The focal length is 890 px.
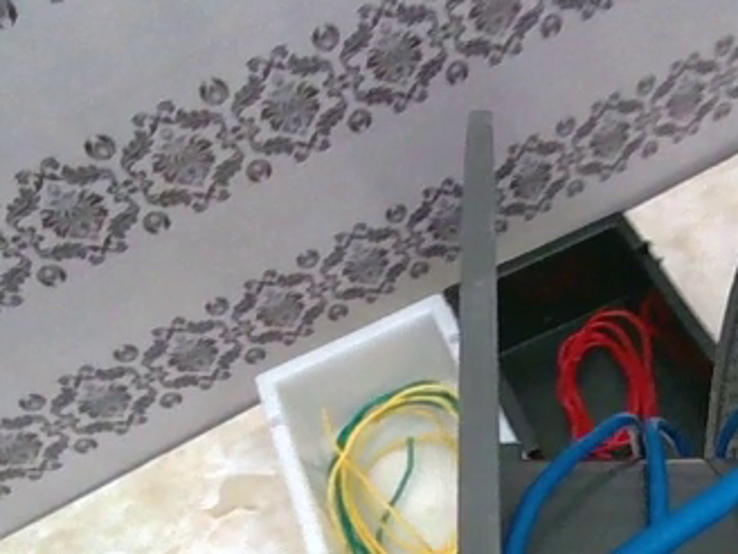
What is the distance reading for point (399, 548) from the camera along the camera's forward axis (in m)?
0.511

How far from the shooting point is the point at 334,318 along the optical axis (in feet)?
1.940

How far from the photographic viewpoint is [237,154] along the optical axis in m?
0.475

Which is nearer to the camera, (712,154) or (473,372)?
(473,372)

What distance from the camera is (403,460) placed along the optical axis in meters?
0.549

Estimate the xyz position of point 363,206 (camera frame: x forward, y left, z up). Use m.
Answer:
(0.533, 0.002, 0.041)

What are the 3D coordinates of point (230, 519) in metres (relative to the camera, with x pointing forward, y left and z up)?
(0.569, 0.086, -0.154)

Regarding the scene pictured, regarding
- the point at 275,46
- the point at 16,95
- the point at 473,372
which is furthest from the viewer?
the point at 275,46

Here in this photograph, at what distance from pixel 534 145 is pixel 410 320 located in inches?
5.39

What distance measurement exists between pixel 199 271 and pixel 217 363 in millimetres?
82

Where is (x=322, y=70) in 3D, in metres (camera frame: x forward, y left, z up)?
(0.460, 0.022, 0.103)

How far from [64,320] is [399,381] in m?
0.193

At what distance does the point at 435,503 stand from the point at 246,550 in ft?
0.404

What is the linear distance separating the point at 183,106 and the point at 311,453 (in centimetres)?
20.5

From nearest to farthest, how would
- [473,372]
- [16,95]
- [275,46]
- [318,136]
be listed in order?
[473,372]
[16,95]
[275,46]
[318,136]

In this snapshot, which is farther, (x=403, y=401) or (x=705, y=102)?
(x=705, y=102)

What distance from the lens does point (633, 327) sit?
0.553 meters

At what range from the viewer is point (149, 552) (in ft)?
1.876

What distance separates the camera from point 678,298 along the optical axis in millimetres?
479

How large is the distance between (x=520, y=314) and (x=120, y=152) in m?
0.252

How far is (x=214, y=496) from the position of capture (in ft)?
1.907

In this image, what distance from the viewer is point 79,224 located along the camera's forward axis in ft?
1.536

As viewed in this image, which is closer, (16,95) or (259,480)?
(16,95)
